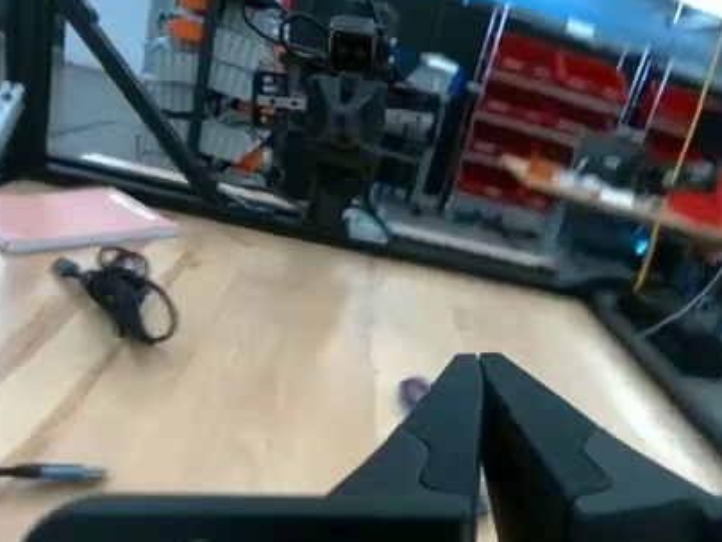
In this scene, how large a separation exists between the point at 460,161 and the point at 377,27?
3.85m

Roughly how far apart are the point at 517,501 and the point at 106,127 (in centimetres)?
479.5

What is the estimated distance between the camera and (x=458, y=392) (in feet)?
0.28

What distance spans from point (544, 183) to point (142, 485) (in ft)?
7.75

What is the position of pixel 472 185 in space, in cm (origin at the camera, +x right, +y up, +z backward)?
(85.5, 65.2, -435.6)

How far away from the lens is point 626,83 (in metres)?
4.02

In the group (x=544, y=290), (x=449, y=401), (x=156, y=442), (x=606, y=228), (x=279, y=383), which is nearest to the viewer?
(x=449, y=401)

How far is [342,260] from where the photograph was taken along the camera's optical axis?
2.359 feet

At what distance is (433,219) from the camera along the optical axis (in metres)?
4.41

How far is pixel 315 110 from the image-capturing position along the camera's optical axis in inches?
21.88

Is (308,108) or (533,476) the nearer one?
(533,476)

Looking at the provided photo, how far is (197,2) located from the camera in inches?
99.53

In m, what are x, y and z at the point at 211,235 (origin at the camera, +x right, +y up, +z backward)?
(-0.171, 0.041, -0.693)

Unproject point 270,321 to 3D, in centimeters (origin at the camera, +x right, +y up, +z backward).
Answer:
(-7.8, -4.4, -52.4)

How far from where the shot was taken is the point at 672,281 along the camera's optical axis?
12.054 feet

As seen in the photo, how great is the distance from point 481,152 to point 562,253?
1328mm

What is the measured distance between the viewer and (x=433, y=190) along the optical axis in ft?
14.70

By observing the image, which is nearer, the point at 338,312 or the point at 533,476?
the point at 533,476

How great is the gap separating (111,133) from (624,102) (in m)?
3.68

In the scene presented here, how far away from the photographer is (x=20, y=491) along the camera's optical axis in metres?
0.30

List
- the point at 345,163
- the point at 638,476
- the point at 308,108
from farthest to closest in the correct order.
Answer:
1. the point at 345,163
2. the point at 308,108
3. the point at 638,476

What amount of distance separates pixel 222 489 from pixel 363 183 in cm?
47.6
